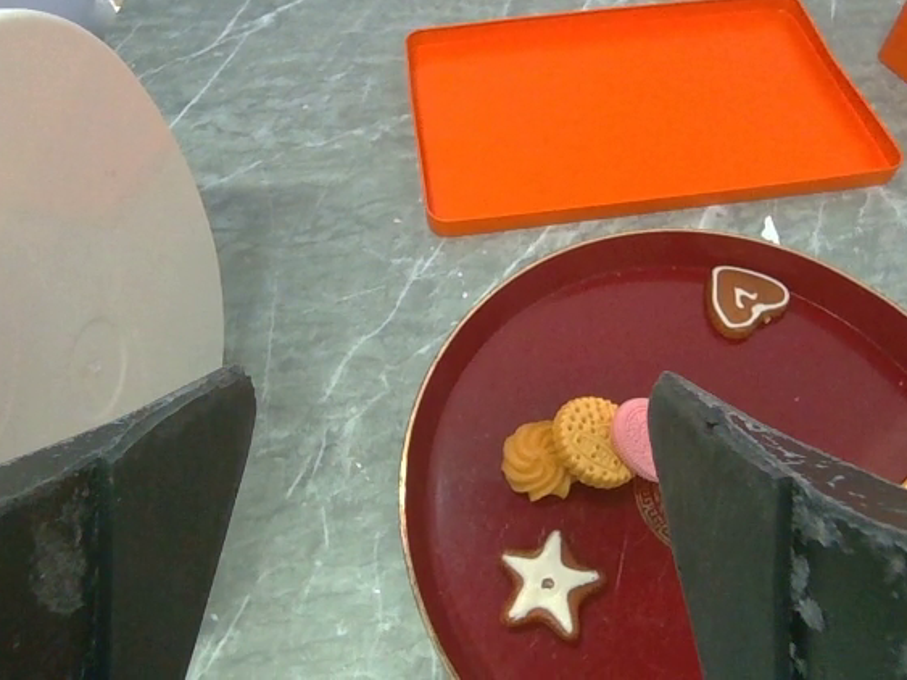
Query: Would you need to subtract from the brown heart cookie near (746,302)'s x-coordinate to reach the centre's x?
Result: Yes
Query: Suppose the star is dragged straight away from the brown heart cookie. Which way does it move in the camera's view, left or right?
Result: Left
Query: Quick one, camera's view: which side of the star is closer to the gripper, left or right?
Result: Left
